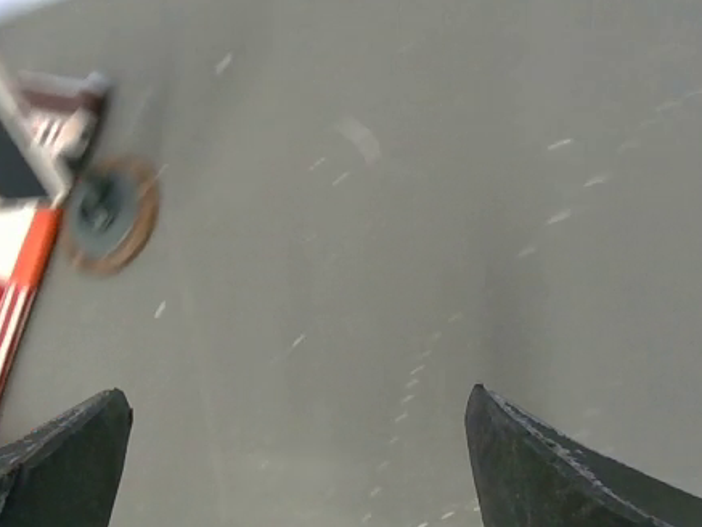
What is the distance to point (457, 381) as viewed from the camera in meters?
0.34

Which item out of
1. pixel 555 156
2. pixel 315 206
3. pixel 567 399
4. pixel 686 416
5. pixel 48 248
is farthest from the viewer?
pixel 48 248

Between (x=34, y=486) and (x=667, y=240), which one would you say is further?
(x=667, y=240)

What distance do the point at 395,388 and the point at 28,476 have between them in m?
0.28

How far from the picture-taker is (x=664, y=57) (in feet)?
1.14

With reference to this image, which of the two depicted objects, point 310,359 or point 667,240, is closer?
point 667,240

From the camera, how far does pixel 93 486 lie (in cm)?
11.7

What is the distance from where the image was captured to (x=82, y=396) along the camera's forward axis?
44.3 cm

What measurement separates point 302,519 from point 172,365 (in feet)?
0.46

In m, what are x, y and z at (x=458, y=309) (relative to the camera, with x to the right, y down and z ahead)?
(0.059, 0.026, 0.353)

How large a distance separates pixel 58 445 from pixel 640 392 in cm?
28.1

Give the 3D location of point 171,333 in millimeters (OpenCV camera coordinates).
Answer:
(-124, 48, 426)

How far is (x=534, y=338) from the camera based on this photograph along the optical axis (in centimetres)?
33.3

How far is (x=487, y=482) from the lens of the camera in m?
0.13

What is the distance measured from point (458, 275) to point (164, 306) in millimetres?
206

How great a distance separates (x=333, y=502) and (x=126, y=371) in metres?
0.18

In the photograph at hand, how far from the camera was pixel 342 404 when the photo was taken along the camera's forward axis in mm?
364

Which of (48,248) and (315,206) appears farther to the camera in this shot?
(48,248)

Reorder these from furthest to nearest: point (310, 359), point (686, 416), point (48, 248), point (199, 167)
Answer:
point (48, 248) > point (199, 167) > point (310, 359) > point (686, 416)

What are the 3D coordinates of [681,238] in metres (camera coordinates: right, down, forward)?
(0.162, -0.012, 0.320)

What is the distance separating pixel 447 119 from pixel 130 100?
0.26 metres

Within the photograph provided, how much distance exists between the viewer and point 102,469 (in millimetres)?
123

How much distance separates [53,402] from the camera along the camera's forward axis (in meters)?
0.45
